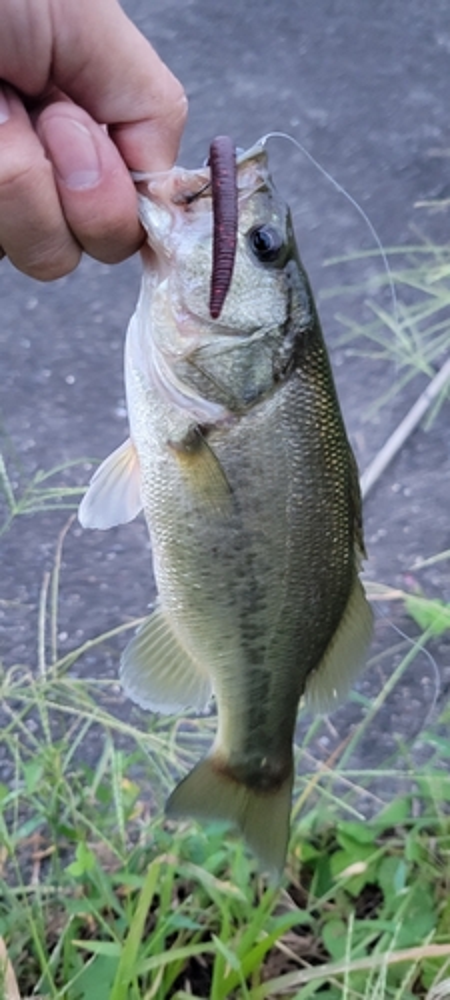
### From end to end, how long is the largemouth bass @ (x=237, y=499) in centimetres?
about 22 cm

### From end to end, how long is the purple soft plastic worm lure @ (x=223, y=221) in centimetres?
about 5 cm

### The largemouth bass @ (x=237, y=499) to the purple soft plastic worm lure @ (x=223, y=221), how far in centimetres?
about 9 cm

